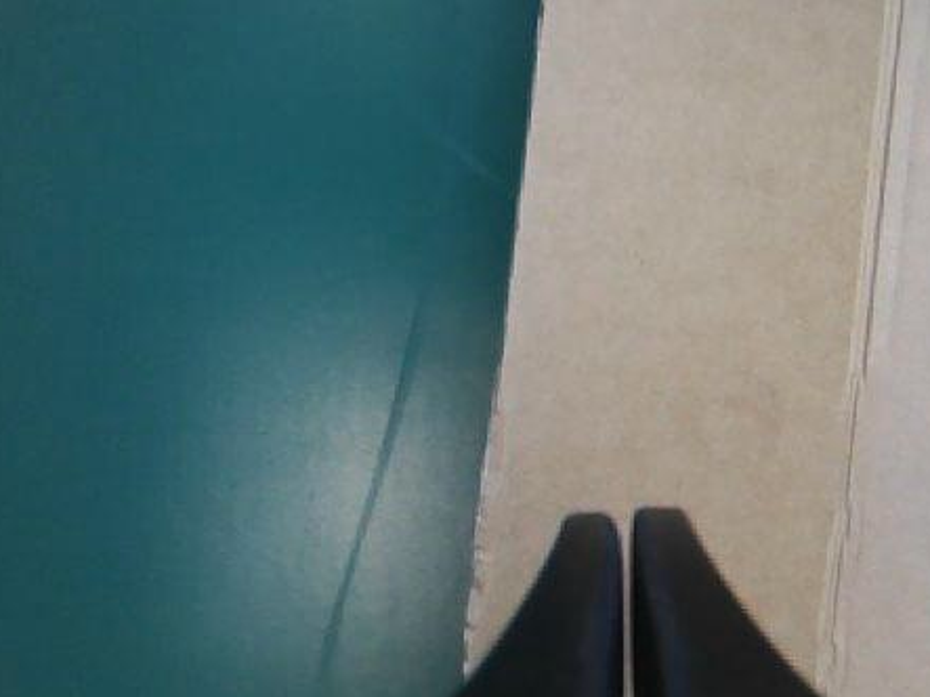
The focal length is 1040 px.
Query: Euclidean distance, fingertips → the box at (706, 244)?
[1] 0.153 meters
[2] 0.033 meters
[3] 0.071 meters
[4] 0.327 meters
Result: 1
